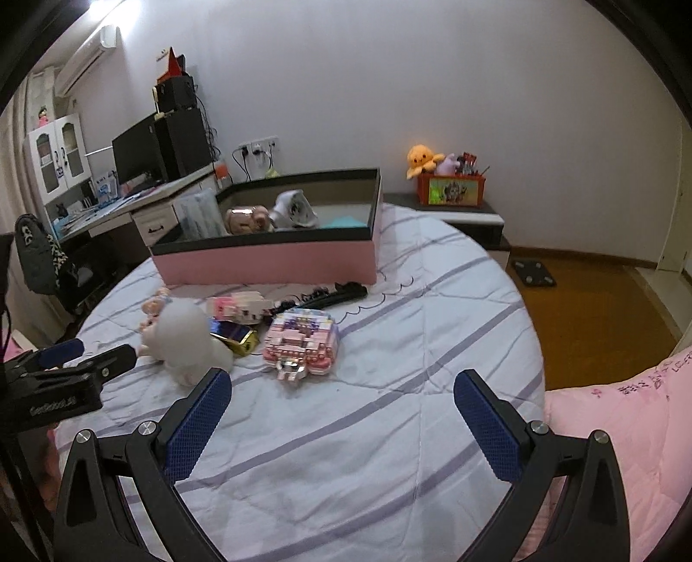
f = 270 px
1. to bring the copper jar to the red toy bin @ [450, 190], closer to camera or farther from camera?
farther
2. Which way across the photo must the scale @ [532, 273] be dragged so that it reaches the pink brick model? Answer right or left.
left
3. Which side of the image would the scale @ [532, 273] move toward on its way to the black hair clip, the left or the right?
left
